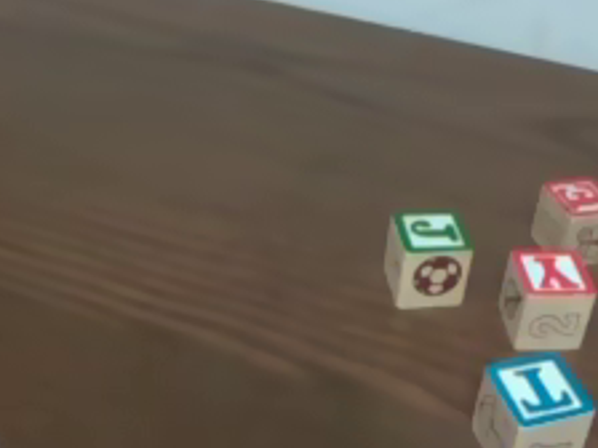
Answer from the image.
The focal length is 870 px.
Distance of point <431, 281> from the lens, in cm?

36.7 cm

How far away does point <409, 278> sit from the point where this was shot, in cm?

36.5 cm

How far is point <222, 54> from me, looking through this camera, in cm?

57.0 cm

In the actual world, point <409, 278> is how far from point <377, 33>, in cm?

29.8 cm

